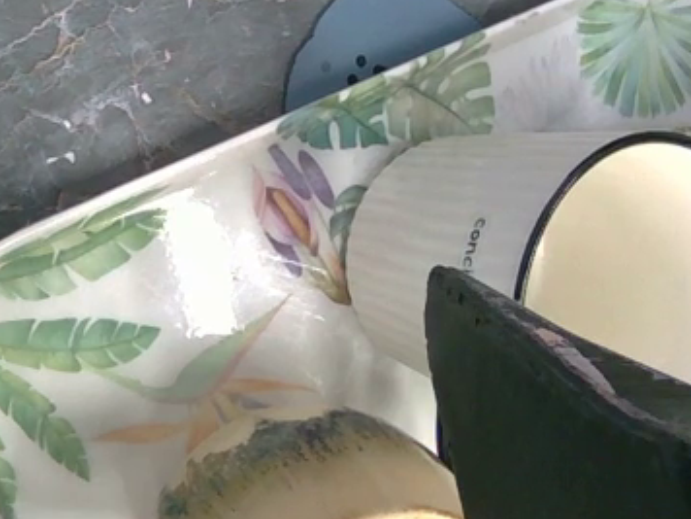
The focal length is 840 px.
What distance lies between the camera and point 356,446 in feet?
0.78

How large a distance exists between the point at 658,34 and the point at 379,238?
0.537ft

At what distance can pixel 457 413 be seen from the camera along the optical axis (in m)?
0.14

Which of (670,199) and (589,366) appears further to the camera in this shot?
(670,199)

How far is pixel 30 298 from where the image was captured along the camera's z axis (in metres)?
0.25

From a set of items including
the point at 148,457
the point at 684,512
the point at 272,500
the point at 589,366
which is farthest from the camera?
the point at 148,457

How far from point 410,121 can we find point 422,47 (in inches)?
1.08

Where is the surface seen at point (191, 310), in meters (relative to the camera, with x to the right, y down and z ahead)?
(-0.052, 0.017, 0.279)

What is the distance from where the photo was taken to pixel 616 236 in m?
0.28

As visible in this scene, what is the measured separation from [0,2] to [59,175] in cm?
5.6

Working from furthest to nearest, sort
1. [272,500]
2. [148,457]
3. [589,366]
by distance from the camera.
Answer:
1. [148,457]
2. [272,500]
3. [589,366]

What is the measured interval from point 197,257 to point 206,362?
0.119 ft

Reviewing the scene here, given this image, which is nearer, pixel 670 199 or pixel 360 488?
pixel 360 488

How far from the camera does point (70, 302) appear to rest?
25.9cm

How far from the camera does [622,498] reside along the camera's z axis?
9.0 cm

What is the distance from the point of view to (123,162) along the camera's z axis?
264mm

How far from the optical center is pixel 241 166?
0.920ft

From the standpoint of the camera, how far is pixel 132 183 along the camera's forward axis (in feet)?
0.81

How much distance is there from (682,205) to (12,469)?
21.6 centimetres

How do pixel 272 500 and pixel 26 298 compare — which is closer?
pixel 272 500

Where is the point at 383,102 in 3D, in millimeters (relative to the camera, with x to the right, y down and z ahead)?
(12, -56, 301)

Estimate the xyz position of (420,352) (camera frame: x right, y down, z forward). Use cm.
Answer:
(2.2, 2.8, 27.3)

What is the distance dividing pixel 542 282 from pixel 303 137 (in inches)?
4.02
